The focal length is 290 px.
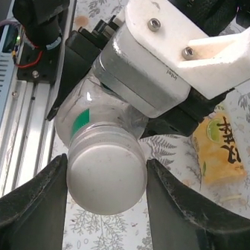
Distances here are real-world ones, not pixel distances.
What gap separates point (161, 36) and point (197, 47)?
0.017 meters

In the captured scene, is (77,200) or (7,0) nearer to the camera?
(77,200)

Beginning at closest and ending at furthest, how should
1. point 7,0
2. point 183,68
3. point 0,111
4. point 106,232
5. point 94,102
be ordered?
point 183,68
point 94,102
point 106,232
point 0,111
point 7,0

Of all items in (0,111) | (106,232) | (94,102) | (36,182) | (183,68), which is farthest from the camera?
(0,111)

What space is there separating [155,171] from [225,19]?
0.444 ft

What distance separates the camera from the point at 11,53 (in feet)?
1.801

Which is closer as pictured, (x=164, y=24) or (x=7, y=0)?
(x=164, y=24)

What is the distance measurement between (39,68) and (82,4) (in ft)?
0.623

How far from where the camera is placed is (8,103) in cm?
50.2

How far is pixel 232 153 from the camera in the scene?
1.420 ft

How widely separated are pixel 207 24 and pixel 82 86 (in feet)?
0.318

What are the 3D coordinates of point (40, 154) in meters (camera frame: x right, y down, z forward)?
(-0.137, 0.048, 0.469)

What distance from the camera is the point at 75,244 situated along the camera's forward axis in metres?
0.415

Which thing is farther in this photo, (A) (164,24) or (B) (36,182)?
(A) (164,24)

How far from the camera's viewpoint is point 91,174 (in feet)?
0.446

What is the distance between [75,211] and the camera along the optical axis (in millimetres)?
435

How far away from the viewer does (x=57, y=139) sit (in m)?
0.483

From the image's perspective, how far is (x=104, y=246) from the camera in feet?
1.370

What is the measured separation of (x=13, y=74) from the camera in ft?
1.735

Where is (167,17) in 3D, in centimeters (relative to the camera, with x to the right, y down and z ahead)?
(2.0, -5.0, 13.7)

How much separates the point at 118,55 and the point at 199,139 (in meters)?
0.355

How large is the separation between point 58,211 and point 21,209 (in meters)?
0.036

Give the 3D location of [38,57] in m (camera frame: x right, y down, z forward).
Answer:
(-0.159, -0.124, 0.533)
